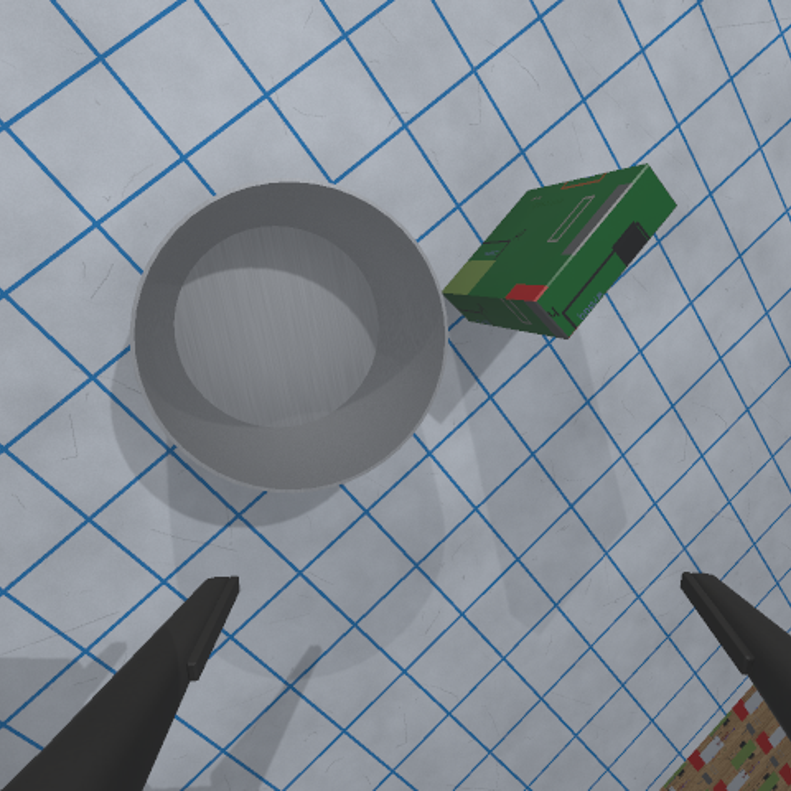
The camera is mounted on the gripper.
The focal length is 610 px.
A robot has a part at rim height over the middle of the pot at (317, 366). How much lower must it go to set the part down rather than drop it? approx. 6 cm
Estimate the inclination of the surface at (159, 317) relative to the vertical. approx. 18°
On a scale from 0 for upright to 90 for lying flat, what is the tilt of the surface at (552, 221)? approx. 0°
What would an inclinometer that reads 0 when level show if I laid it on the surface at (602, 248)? approx. 0°
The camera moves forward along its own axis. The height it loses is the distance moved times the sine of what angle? approx. 69°
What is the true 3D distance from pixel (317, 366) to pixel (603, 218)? approx. 16 cm
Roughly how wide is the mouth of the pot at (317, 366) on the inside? approx. 13 cm
